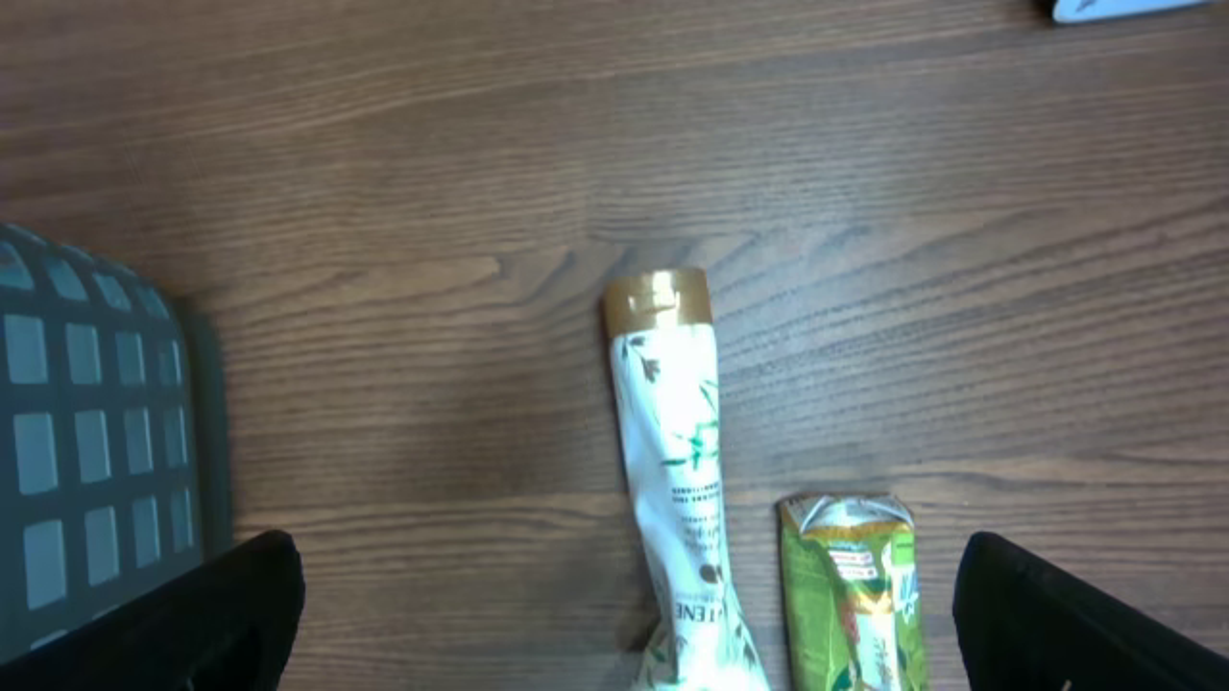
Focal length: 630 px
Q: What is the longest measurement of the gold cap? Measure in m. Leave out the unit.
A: 0.045
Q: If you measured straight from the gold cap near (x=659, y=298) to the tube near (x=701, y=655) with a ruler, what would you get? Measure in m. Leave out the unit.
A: 0.146
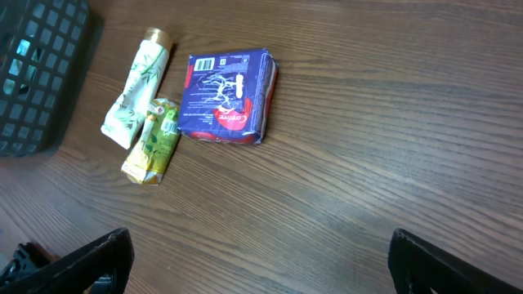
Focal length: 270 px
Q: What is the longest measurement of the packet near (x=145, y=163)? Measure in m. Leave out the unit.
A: 0.136
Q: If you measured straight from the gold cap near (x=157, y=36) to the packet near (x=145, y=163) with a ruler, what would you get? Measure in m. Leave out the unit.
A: 0.217
